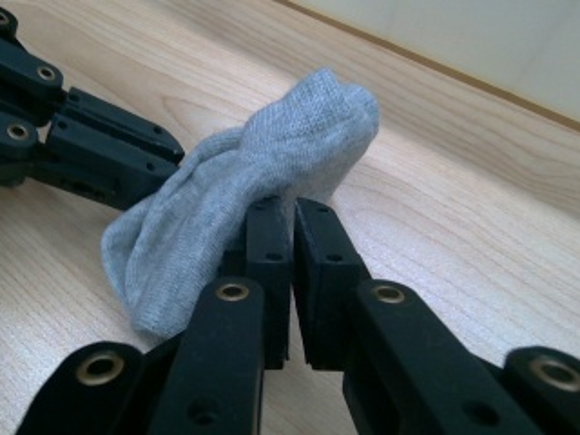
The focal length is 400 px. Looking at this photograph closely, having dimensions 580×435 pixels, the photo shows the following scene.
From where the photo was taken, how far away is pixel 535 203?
15.0 centimetres

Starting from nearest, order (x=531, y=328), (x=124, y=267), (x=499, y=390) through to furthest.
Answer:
(x=499, y=390) < (x=124, y=267) < (x=531, y=328)

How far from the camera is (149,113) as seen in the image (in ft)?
0.546

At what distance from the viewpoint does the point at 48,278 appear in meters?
0.130

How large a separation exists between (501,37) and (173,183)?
132 mm

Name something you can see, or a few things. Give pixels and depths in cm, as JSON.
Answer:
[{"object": "sock", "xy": [252, 191], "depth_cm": 8.9}]

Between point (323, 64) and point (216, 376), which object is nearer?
point (216, 376)

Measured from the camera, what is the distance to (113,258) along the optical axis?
11.0 cm

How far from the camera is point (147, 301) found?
0.093 m

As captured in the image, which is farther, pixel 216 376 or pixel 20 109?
pixel 20 109

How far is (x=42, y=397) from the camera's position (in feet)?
0.156

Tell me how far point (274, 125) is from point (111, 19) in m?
0.162

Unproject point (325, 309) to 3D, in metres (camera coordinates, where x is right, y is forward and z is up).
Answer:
(0.006, 0.074, -0.017)

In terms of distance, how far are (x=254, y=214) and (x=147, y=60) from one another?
0.443ft

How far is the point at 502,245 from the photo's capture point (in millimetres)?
142

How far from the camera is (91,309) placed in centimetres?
12.6

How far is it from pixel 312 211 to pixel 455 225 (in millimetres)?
78

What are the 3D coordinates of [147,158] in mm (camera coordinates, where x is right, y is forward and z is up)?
(-45, 120, 19)
